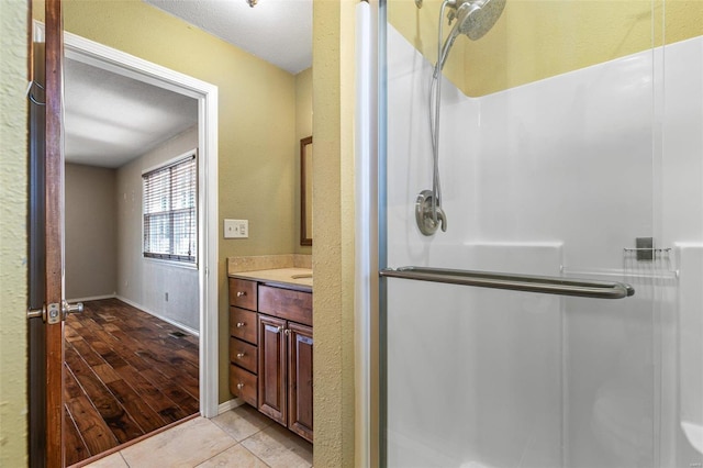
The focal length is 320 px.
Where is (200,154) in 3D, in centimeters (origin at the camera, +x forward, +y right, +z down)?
(196, -94, -49)

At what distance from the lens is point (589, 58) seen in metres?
1.23

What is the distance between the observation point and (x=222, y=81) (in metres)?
2.04

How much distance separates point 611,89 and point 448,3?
0.70 metres

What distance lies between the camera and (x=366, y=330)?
970 millimetres

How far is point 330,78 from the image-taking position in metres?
0.95

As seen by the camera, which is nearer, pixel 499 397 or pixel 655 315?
pixel 655 315

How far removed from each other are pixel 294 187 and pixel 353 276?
5.40 feet

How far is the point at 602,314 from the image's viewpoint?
1.15 metres

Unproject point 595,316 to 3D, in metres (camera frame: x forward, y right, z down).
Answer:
(1.16, 0.89, 0.30)

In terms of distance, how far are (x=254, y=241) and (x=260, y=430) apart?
3.75 feet

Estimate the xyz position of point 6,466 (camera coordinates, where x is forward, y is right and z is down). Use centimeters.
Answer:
(35, -38, 25)

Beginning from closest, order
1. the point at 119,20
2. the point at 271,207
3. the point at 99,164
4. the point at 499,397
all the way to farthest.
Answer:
the point at 499,397
the point at 119,20
the point at 271,207
the point at 99,164

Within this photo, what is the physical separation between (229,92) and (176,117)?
1795 mm

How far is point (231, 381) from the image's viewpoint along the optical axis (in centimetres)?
200

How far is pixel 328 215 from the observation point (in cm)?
96

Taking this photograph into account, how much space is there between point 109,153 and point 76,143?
49 centimetres

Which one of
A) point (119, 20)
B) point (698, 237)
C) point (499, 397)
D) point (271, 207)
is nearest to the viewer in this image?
point (698, 237)

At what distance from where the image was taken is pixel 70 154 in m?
4.81

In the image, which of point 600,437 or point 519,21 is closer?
point 600,437

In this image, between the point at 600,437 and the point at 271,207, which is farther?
the point at 271,207

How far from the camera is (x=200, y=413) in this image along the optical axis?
195 centimetres

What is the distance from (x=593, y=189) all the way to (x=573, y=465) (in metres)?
1.03
